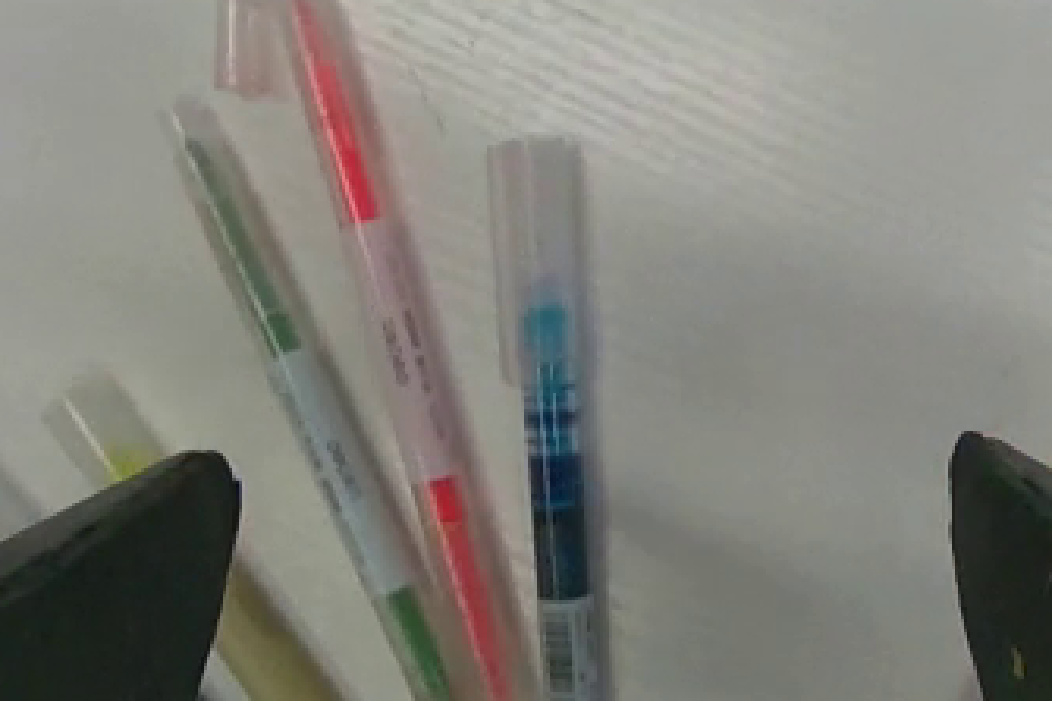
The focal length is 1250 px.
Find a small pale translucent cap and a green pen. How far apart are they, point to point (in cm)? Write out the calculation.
Small pale translucent cap: at (532, 171), depth ≈ 22.5 cm
Green pen: at (252, 259), depth ≈ 23.4 cm
Gap across the image ≈ 5.6 cm
Depth gap = 23.4 - 22.5 = 0.9 cm
Total distance = sqrt(gap across the image^2 + depth gap^2) = sqrt(5.6^2 + 0.9^2) = 5.7 cm
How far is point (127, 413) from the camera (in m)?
0.24
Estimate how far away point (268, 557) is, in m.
0.24
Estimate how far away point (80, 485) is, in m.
0.25
